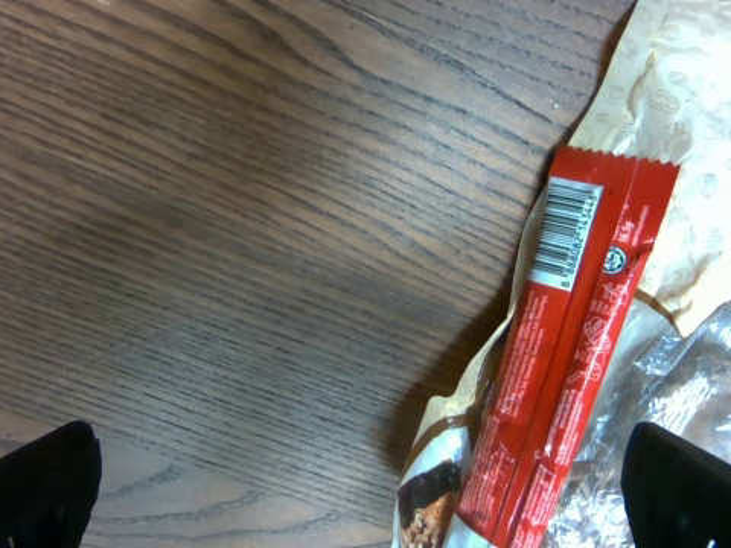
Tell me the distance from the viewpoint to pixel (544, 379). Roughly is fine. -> 15 cm.
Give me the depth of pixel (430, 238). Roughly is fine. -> Depth: 16 cm.
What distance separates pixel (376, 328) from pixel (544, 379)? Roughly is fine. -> About 6 cm apart.
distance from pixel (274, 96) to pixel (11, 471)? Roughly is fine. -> Approximately 12 cm.
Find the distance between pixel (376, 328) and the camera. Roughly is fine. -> Roughly 17 cm.
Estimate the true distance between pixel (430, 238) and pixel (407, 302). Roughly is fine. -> Best guess: 2 cm.
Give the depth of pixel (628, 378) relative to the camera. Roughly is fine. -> Estimated at 16 cm.
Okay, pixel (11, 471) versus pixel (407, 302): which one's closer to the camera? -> That's pixel (11, 471).
